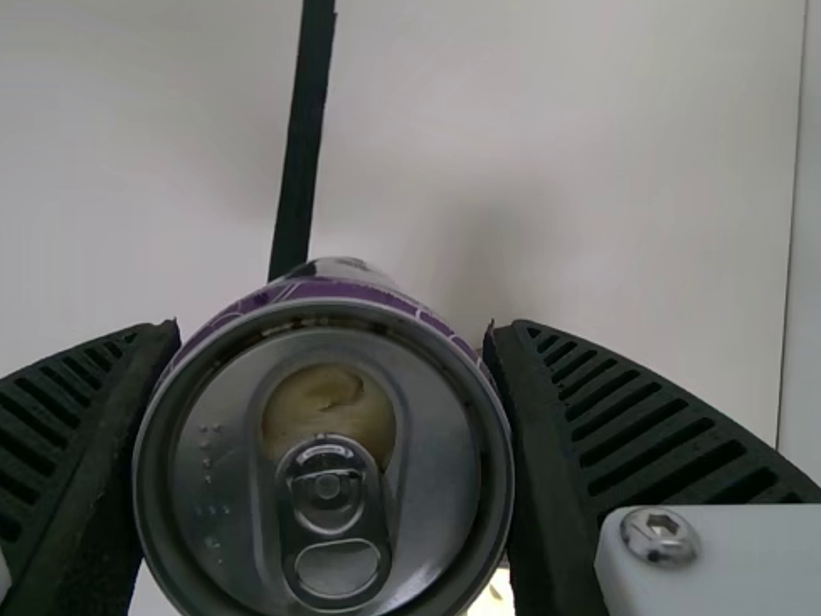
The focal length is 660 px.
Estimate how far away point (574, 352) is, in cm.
10.4
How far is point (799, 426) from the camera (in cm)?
39.7
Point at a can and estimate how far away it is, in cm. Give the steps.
Location: (323, 465)
Opposite edges: (182, 347), (464, 607)
Span in the image = √((464 - 182)² + (607 - 347)²) = 384 px
True span ≈ 5.6 cm
Depth = focal length · true span / span in the image = 660 · 5.6 / 384 = 9.6 cm
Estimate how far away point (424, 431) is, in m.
0.096
